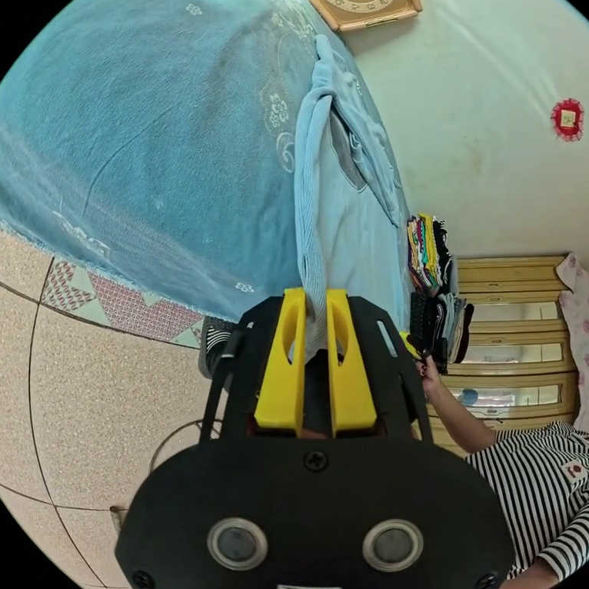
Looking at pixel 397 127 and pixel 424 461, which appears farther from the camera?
pixel 397 127

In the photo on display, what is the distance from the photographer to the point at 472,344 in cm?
163.5

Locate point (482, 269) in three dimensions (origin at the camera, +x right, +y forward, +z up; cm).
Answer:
(198.3, 172.3, 27.6)

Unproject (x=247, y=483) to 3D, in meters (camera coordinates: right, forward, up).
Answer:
(-0.013, 0.042, -0.048)

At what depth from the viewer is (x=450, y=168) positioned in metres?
1.027

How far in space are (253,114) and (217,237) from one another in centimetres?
15.2

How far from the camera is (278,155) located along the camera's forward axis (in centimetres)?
23.9

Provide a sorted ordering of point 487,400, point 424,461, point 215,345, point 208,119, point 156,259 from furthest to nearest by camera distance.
point 487,400 > point 215,345 > point 156,259 > point 208,119 > point 424,461

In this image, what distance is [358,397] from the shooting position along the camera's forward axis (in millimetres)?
66

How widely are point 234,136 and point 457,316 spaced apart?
59.91 inches

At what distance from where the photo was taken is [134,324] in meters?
0.626

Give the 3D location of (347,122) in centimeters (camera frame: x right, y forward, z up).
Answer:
(11.5, 39.8, 40.2)

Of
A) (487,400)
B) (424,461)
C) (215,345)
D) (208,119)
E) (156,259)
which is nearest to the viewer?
(424,461)

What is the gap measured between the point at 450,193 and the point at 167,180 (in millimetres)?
1775

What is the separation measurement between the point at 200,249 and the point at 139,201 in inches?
3.00

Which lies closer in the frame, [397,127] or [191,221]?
[191,221]

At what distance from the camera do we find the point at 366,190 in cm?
55.0

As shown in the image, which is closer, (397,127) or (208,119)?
(208,119)

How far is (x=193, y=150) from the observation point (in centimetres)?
14.8

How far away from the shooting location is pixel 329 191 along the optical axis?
33.9 centimetres

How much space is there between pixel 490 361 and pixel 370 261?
2.097 m

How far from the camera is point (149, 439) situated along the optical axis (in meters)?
0.600

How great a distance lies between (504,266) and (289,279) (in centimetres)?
258.8
